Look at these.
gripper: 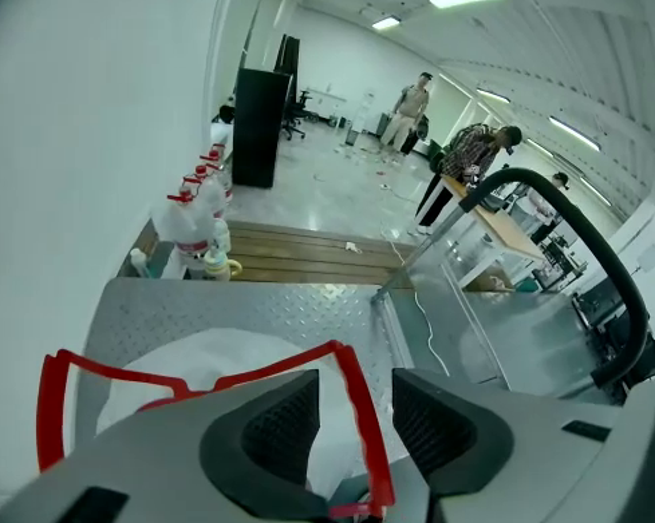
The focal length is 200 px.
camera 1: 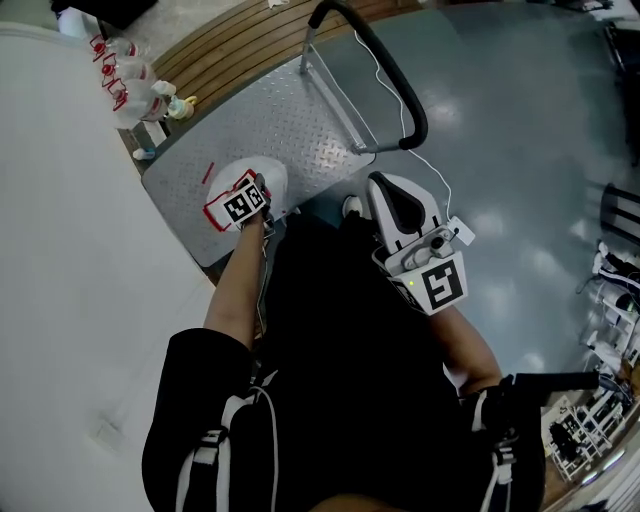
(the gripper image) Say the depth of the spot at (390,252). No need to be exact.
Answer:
About 1.6 metres.
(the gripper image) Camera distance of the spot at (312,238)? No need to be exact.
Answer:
About 1.5 metres.
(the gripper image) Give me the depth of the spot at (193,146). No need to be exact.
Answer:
About 1.1 metres.
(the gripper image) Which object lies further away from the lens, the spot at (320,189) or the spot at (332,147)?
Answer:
The spot at (332,147).
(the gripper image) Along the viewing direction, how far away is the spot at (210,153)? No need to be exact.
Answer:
About 1.2 metres.
